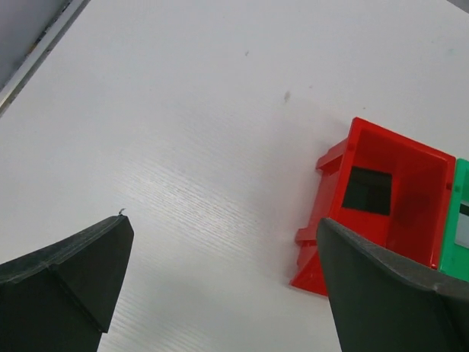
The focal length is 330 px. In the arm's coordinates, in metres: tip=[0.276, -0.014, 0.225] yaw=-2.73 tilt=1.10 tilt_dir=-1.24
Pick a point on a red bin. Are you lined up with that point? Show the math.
Red bin: at (386, 182)
Where the gripper would land if it went straight down: (200, 242)
Error right in the image ≈ 0.225 m
Error up in the image ≈ 0.074 m
Image right, in the arm's axes = (cos(yaw), sin(yaw)) = (cos(-2.73), sin(-2.73)) = (-0.916, -0.400)
Image up, in the arm's axes = (-sin(yaw), cos(yaw)) = (0.400, -0.916)
Move = error right × image right + error up × image up = 0.225 × (-0.916, -0.400) + 0.074 × (0.400, -0.916) = (-0.176, -0.158) m
Target = tip + move = (0.276, -0.014) + (-0.176, -0.158) = (0.100, -0.172) m
Length of the move = √((-0.176)² + (-0.158)²) = 0.237 m
Lined up (within 0.02 m)? 0.237 ≥ 0.02, so no
